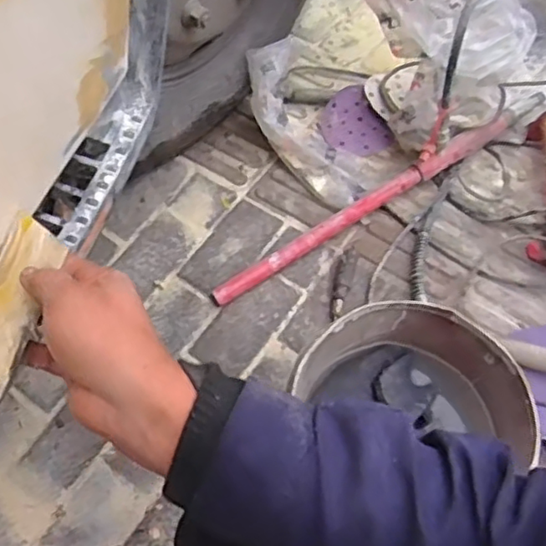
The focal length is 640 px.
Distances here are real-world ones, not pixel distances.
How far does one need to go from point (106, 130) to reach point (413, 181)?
24.66 inches

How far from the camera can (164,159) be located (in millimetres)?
1086

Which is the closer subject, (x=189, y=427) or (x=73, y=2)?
(x=189, y=427)

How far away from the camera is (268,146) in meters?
1.17

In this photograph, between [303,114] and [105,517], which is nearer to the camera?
[105,517]

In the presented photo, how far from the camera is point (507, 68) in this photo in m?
1.05

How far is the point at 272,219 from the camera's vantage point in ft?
3.60

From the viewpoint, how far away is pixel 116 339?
15.05 inches

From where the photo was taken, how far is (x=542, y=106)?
1173mm

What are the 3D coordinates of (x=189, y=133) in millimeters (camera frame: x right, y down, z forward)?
(-143, -238, 1080)

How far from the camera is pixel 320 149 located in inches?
45.46

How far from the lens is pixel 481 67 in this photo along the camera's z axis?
1013 millimetres

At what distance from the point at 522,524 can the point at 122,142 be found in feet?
1.52

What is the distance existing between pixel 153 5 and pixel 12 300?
30.1cm

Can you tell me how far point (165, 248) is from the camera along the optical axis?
1.07 m

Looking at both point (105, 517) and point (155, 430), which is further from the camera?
point (105, 517)

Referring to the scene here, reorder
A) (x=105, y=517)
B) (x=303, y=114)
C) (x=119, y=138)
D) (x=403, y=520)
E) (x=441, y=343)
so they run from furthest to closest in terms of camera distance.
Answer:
(x=303, y=114)
(x=105, y=517)
(x=441, y=343)
(x=119, y=138)
(x=403, y=520)

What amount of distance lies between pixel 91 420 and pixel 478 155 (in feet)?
3.14

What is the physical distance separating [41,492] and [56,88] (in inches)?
24.39

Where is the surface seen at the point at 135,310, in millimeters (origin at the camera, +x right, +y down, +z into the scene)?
(-88, 24, 404)

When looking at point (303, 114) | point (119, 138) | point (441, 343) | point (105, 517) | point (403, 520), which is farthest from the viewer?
point (303, 114)

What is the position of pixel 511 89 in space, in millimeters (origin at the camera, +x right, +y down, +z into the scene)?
(451, -349, 1233)

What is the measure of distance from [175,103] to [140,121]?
41.8 centimetres
